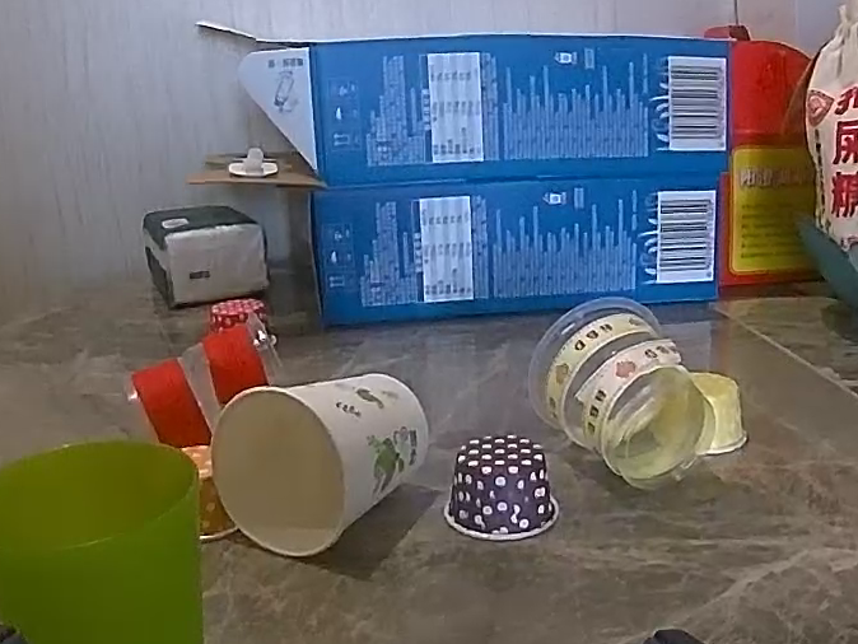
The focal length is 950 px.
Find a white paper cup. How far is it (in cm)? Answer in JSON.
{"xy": [301, 461], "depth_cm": 38.7}
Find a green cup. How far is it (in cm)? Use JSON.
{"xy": [96, 502], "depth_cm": 31.2}
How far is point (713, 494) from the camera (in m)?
0.42
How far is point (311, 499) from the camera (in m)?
0.39
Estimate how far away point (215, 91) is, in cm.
89.5
